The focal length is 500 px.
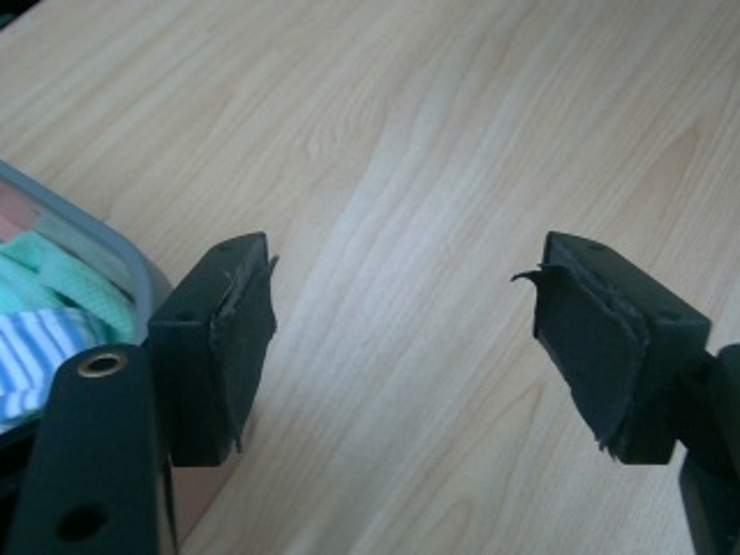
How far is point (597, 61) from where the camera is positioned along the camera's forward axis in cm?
26.0

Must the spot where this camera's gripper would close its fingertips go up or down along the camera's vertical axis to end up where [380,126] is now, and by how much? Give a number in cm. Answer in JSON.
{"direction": "up", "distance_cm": 8.2}

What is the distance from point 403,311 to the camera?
209 millimetres

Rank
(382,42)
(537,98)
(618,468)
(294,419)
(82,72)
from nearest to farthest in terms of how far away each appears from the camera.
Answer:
(618,468)
(294,419)
(537,98)
(382,42)
(82,72)

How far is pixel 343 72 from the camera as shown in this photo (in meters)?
0.293

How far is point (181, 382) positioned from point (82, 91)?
33.8 cm

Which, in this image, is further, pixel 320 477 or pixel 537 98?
pixel 537 98

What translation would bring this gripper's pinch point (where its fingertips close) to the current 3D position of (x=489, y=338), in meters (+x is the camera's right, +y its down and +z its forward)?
(0.037, 0.022, 0.085)

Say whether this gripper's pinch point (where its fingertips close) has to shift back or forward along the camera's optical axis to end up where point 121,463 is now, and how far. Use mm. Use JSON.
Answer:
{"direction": "back", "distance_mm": 56}

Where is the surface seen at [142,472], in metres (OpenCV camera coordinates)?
(-0.025, 0.021, 0.054)

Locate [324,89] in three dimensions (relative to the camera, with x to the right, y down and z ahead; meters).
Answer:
(-0.026, -0.109, 0.289)

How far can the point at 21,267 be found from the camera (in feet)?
0.719

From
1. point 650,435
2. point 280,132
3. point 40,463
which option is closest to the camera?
point 40,463

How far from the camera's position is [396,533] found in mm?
169

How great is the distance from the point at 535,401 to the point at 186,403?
13.9 centimetres

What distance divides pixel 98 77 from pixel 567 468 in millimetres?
365

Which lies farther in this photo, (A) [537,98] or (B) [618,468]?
(A) [537,98]

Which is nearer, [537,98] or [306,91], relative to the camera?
[537,98]

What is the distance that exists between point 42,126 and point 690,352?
1.239ft

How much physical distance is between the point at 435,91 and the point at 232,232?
13.2 centimetres

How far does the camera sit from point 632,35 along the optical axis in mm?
264

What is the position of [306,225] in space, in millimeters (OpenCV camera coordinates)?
(-31, -25, 242)

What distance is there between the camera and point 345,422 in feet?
0.626

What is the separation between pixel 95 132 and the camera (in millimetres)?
309

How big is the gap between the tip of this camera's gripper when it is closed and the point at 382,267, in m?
0.110

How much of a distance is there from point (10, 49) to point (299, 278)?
338 mm

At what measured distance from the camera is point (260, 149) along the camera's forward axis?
274 millimetres
